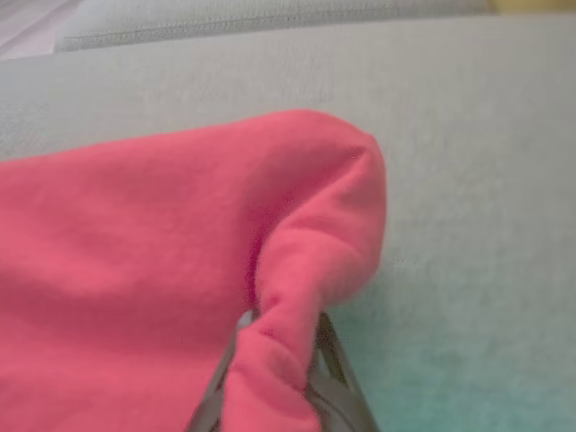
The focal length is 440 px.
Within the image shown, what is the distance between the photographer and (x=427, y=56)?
265 millimetres

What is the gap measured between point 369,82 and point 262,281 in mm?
174

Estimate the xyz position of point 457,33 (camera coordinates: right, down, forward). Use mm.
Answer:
(106, -113, 297)

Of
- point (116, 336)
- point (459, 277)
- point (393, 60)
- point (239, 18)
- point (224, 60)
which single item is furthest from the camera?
point (239, 18)

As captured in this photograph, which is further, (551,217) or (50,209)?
(551,217)

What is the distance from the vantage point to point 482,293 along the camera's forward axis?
0.432 feet

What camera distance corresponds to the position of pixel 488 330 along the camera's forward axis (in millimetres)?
122

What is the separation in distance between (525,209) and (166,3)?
1.784 ft

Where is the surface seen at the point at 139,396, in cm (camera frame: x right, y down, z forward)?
(-3.4, 4.0, 9.3)

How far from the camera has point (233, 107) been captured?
0.235 m

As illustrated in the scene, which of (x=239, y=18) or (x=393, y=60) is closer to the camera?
(x=393, y=60)

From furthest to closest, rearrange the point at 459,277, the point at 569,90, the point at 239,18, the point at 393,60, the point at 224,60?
the point at 239,18 → the point at 224,60 → the point at 393,60 → the point at 569,90 → the point at 459,277

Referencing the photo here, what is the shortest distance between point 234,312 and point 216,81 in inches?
7.64

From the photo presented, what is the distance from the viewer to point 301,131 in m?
0.113

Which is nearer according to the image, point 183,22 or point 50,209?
point 50,209

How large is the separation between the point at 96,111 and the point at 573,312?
248 millimetres

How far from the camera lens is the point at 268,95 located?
24.3 cm

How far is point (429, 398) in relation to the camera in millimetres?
109

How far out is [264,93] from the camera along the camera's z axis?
0.246 m

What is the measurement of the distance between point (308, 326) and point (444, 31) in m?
0.276

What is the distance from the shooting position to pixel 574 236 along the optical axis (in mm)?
145

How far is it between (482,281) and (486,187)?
45 millimetres

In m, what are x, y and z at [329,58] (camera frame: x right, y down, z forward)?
(0.024, -0.092, 0.279)
